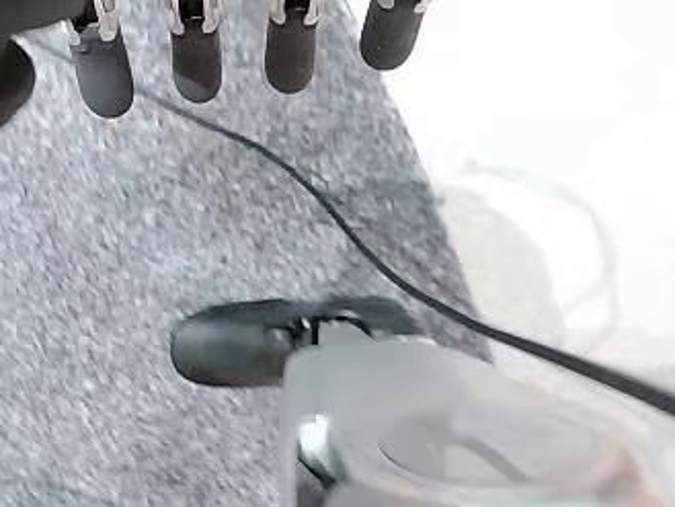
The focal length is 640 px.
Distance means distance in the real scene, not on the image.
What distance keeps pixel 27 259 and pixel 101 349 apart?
0.101 m

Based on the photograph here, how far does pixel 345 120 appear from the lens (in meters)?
0.553

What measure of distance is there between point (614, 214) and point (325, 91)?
0.258 meters

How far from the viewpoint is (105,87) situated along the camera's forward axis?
0.143 m

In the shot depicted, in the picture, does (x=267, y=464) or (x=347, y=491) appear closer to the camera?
(x=347, y=491)

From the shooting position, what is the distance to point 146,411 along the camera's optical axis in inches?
21.42

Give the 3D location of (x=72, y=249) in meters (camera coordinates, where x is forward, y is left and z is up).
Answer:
(0.534, 0.227, 0.003)

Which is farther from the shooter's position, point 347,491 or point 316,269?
point 316,269

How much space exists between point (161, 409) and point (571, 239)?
1.219 ft

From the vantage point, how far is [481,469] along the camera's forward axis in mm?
203

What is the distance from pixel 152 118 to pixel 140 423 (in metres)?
0.263

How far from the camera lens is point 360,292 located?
55.8 cm

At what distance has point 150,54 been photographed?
537mm

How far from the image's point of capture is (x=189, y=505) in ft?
1.805

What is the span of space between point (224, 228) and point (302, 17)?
39.4 centimetres

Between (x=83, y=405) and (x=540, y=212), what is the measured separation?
0.419m

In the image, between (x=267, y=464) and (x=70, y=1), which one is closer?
(x=70, y=1)

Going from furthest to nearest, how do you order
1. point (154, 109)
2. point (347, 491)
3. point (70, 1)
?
point (154, 109) > point (347, 491) > point (70, 1)

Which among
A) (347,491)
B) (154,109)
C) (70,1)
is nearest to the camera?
(70,1)

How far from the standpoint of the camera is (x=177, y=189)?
541 millimetres

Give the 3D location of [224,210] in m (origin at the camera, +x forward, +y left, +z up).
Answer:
(0.545, 0.096, 0.036)

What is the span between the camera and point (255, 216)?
54.8 centimetres

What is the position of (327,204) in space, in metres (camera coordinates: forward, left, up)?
(0.553, 0.009, 0.041)
